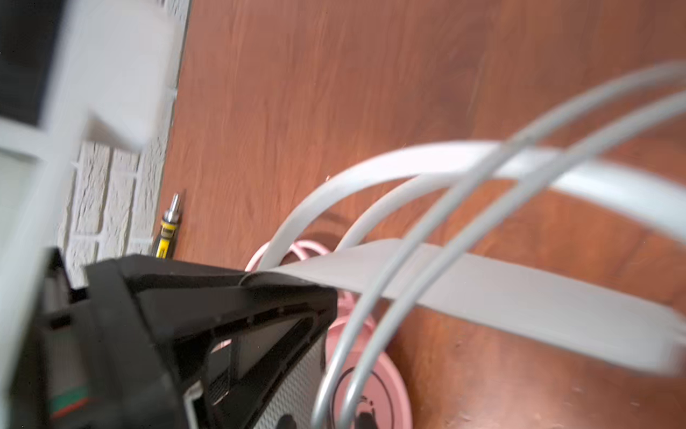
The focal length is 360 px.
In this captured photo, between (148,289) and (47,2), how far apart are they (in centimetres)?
7.5

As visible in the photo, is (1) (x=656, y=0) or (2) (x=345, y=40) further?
(2) (x=345, y=40)

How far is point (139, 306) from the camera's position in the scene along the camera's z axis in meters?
0.096

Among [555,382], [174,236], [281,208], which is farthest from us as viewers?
[174,236]

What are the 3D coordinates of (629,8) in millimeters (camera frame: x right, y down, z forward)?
(151, -101, 204)

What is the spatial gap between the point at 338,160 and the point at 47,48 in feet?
0.902

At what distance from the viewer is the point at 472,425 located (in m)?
0.232

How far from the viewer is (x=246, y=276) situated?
13.0cm

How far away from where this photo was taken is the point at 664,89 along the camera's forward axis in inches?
7.55

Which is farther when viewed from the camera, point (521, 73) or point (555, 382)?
point (521, 73)

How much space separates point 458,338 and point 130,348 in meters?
0.212

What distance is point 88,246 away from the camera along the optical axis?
0.613m

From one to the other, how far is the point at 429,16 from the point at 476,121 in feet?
0.307

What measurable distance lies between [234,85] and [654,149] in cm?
43.0

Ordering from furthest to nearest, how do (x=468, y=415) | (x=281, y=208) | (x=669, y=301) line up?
(x=281, y=208), (x=468, y=415), (x=669, y=301)

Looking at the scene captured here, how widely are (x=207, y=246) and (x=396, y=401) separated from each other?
13.11 inches

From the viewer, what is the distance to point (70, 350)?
0.262 ft

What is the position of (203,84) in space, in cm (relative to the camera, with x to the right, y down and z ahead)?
(-21.1, -18.0, 53.8)

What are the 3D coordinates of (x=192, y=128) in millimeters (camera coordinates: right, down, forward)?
(-232, -122, 549)

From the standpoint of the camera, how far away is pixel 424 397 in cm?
25.5

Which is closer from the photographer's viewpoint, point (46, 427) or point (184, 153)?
point (46, 427)

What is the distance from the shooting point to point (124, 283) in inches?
4.08

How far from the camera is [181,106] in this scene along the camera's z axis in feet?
1.913
